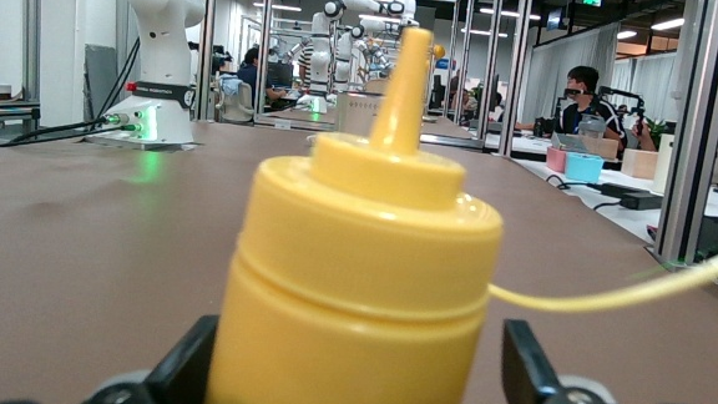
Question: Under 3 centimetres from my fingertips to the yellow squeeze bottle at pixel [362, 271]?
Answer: no

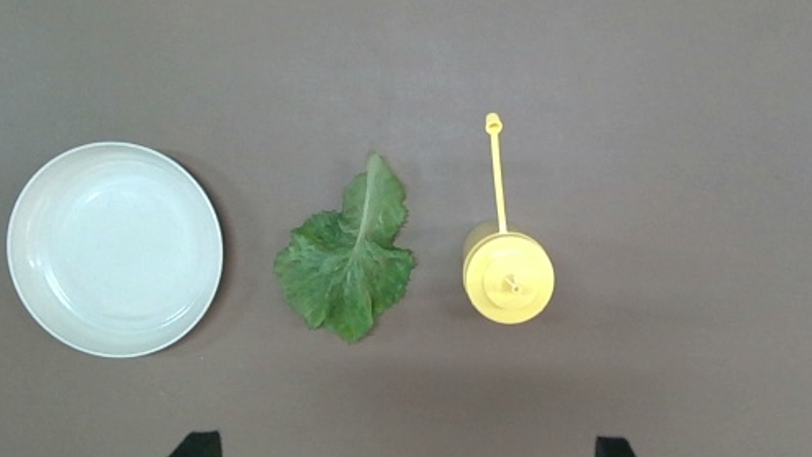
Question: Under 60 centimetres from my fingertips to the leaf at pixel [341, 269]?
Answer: yes

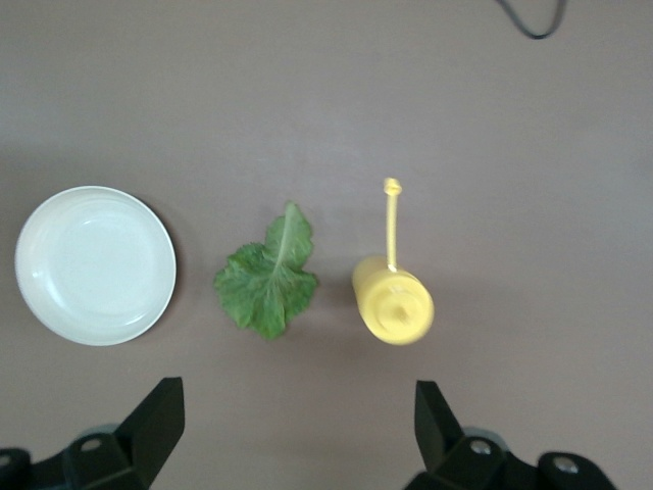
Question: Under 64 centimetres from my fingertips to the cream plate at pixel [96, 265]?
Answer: yes

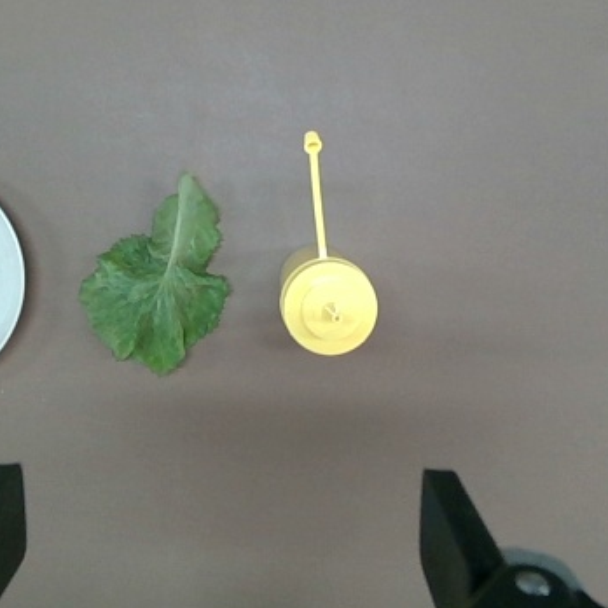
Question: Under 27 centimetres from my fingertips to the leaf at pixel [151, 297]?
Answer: no

